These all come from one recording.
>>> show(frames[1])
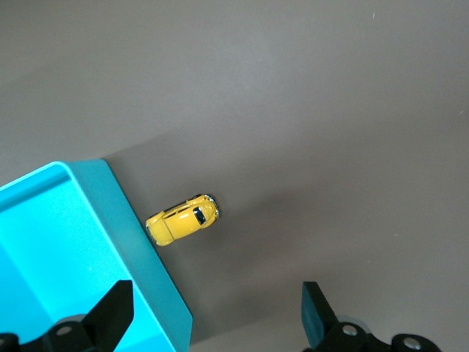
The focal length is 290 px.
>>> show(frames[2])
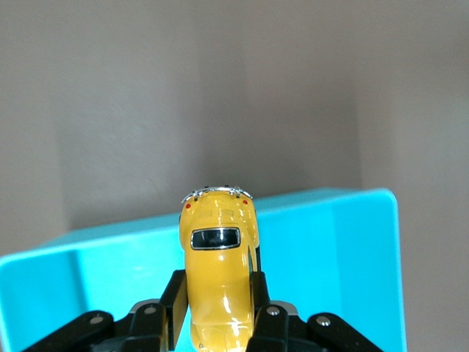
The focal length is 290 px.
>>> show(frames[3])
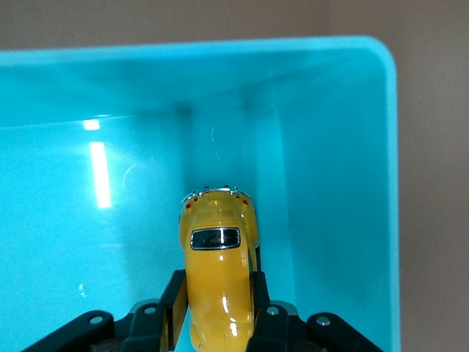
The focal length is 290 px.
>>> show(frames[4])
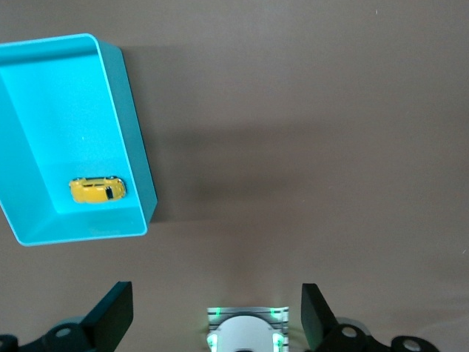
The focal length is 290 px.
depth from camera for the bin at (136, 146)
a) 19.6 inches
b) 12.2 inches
a)
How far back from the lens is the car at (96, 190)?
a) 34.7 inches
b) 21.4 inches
b)
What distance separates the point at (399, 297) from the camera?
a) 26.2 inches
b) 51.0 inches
a)
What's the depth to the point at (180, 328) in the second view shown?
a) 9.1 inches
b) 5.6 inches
b)
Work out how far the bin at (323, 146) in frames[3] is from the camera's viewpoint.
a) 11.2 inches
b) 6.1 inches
b)
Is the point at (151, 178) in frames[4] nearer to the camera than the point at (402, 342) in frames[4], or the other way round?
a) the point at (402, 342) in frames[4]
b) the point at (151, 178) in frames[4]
a)
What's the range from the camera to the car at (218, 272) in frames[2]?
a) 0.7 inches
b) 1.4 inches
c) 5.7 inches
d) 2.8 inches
c)
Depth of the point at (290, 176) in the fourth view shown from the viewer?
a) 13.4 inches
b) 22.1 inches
b)
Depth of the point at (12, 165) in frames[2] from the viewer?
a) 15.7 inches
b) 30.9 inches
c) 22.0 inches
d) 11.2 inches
d)
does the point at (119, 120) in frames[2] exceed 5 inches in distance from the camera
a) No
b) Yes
b)
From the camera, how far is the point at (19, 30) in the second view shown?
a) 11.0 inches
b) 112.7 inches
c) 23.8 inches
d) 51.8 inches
a)
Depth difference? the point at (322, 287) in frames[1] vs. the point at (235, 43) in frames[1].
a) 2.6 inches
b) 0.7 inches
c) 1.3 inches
a)
